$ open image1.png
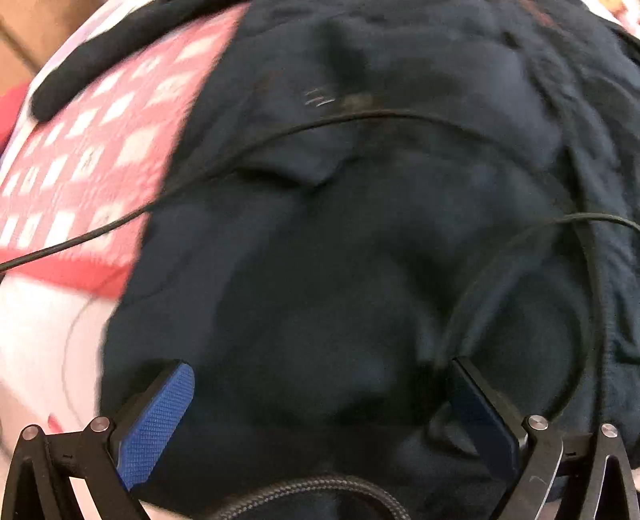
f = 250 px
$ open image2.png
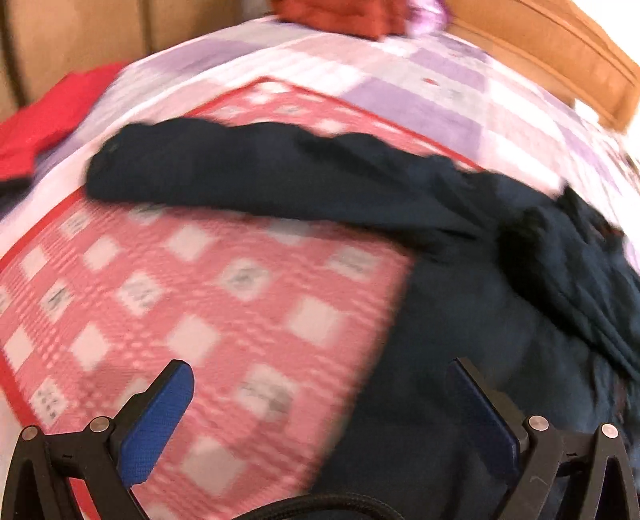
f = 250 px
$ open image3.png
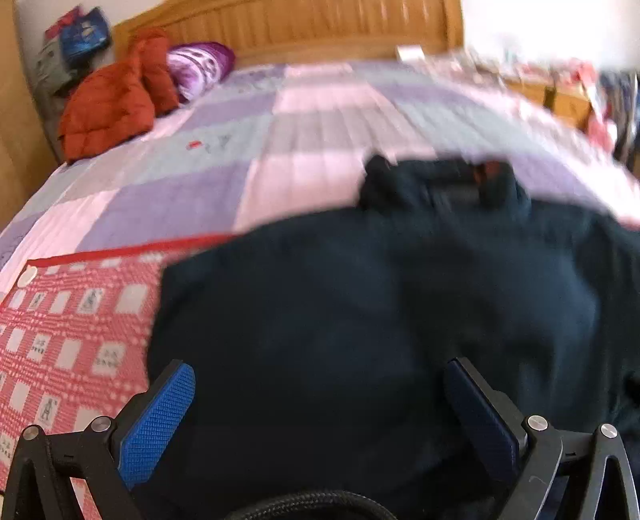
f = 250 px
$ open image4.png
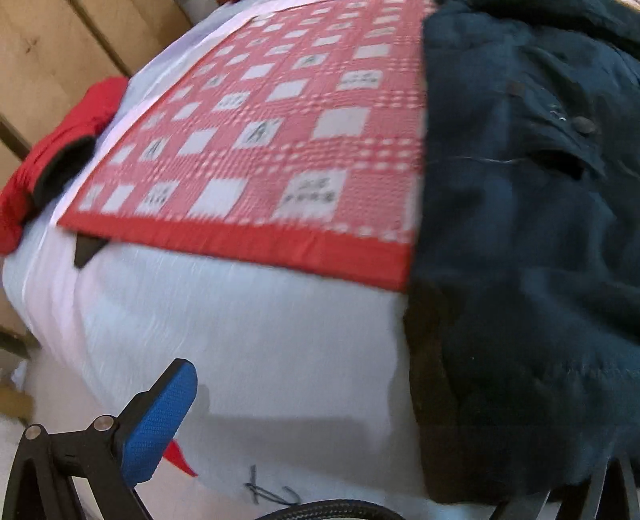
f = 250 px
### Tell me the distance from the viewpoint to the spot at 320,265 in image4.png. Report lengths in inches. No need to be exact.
About 5 inches.

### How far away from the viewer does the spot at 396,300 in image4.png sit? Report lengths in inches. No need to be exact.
About 4 inches from the camera.

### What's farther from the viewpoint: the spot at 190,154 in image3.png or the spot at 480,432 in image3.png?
The spot at 190,154 in image3.png lies farther out.

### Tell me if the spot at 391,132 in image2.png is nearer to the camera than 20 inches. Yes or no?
yes

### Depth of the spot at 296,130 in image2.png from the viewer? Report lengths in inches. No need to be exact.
It's about 10 inches away.

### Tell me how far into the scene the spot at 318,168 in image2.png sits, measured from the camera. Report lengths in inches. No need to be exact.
Close to 9 inches.

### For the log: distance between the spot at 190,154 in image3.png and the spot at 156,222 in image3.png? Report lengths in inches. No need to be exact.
Around 7 inches.

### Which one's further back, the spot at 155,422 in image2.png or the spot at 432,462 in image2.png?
I think the spot at 432,462 in image2.png.

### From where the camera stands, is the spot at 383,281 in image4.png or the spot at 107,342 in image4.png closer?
It's the spot at 383,281 in image4.png.

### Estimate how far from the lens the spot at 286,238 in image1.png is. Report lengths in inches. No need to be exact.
The depth is 5 inches.

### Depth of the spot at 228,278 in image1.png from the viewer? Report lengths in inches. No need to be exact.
About 5 inches.

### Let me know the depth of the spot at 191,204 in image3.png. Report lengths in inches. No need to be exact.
The depth is 12 inches.

